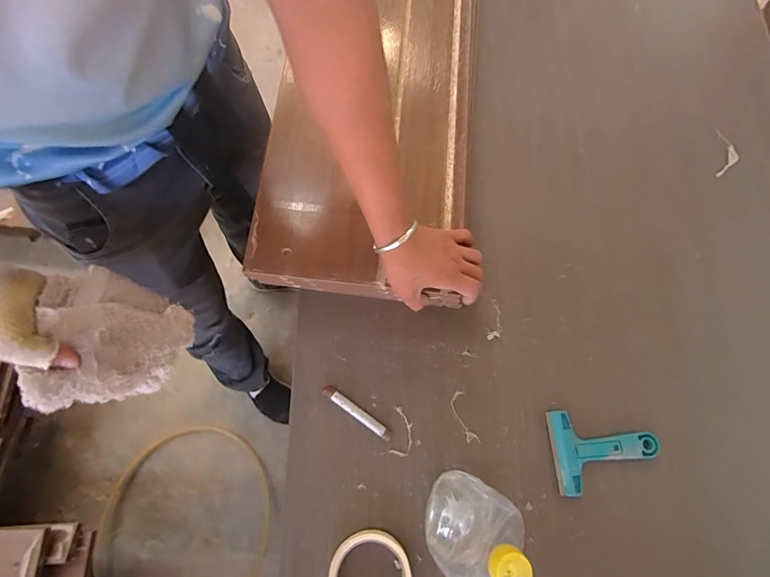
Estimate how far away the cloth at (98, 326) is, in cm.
44.7
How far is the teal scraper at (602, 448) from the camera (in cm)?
52.8
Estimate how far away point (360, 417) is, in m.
0.515
